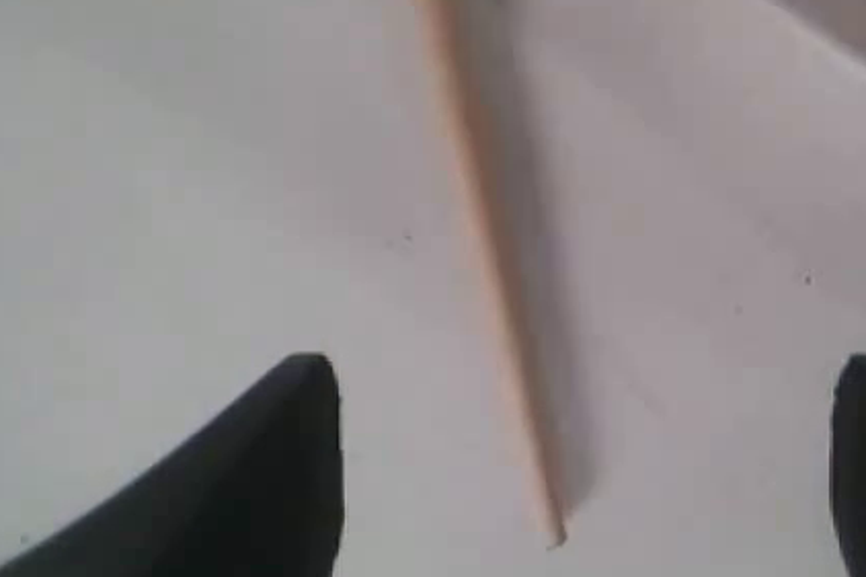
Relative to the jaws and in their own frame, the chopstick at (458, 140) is 21 millimeters left, 17 millimeters up and 54 millimeters forward.
